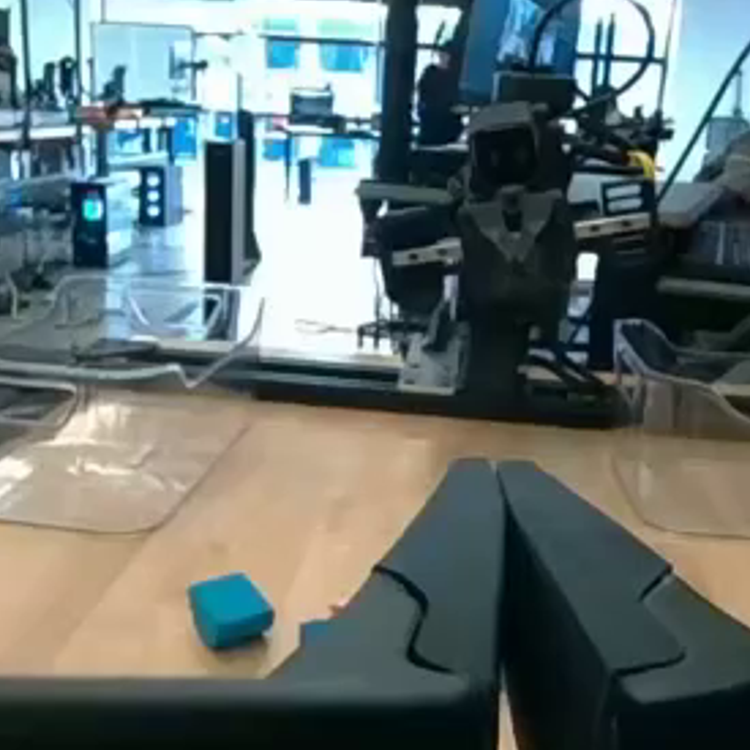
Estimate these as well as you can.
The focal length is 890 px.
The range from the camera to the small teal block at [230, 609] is 424 mm.
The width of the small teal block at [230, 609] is 35 mm.
